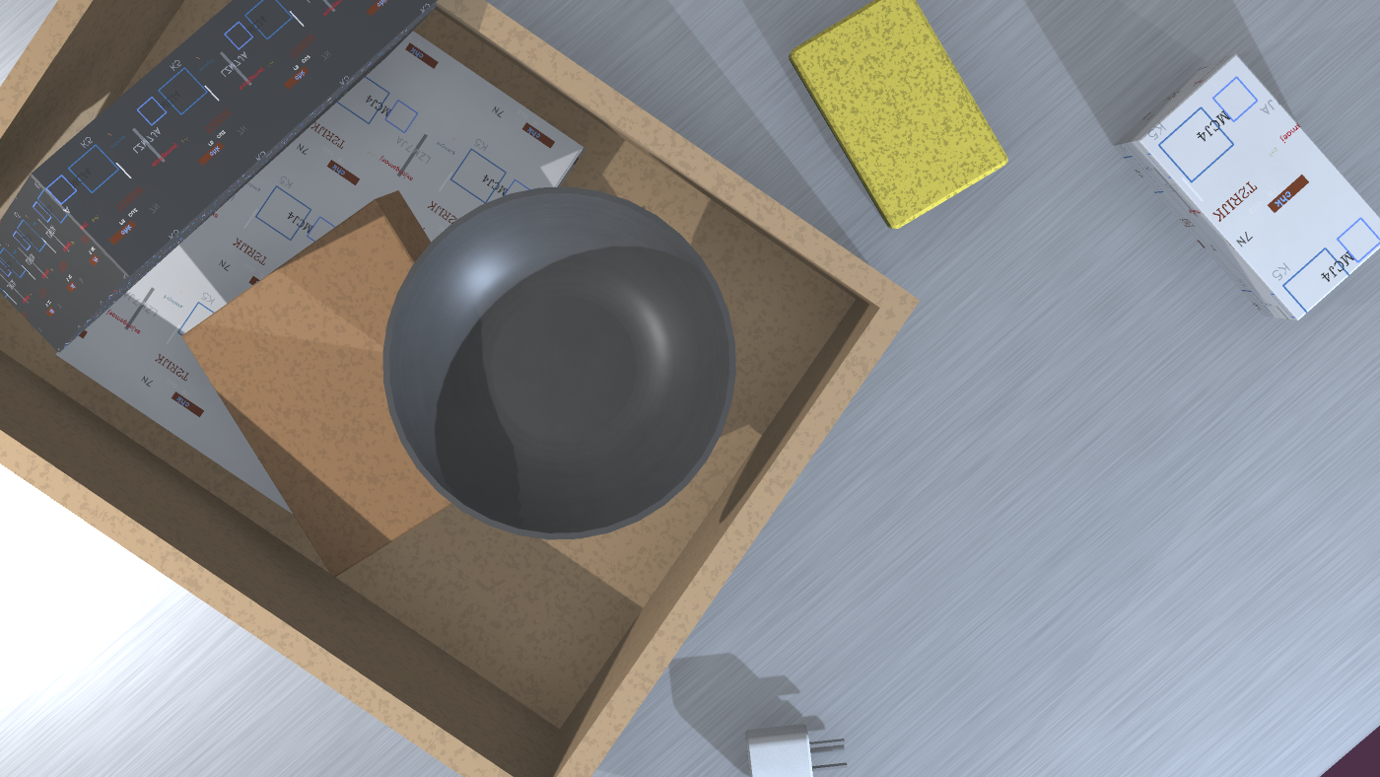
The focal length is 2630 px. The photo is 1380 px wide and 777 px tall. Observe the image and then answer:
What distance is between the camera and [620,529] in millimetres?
1373

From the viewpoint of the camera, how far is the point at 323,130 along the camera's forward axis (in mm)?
1334

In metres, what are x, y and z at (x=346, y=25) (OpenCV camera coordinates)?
(-0.150, -0.159, 1.150)

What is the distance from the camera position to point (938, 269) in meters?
1.369

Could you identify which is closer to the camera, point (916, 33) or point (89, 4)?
point (89, 4)

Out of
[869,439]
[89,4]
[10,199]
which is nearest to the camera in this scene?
[89,4]

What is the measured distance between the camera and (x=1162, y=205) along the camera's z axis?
1367 mm

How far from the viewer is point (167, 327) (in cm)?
134.0

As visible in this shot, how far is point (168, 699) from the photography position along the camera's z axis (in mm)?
1381

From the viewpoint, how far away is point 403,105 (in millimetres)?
1334

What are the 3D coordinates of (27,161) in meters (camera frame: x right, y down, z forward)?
(-0.319, -0.109, 1.265)

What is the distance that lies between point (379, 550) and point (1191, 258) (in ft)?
1.477

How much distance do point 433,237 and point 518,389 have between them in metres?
0.124

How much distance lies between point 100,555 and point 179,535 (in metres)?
0.159

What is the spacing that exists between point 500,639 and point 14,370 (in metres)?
0.285

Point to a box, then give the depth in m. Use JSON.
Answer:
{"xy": [1253, 188], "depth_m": 1.289}

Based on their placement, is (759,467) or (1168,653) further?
(1168,653)

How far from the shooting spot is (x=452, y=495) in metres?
1.213

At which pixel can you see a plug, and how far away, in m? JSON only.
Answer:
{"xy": [788, 751], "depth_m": 1.351}
